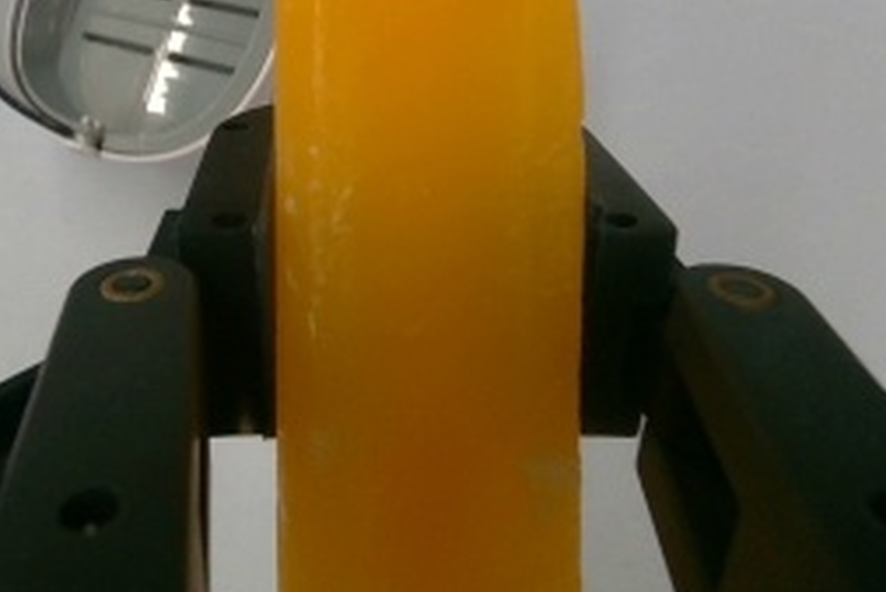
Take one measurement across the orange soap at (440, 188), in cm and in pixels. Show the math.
Real size ≈ 3.2 cm
Endpoints: (276, 190), (581, 188)
Size in the image = sqrt((581 - 276)^2 + (190 - 188)^2) = 305 px
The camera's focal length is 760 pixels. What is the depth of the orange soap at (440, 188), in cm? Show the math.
Distance from the camera = focal length * real size / size in the image = 760 * 3.2 / 305 = 8.0 cm
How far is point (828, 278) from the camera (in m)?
0.212
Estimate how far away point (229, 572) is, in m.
0.219
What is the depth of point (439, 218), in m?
0.077
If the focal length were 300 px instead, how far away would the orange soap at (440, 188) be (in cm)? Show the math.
Distance from the camera = focal length * real size / size in the image = 300 * 3.2 / 305 = 3.1 cm
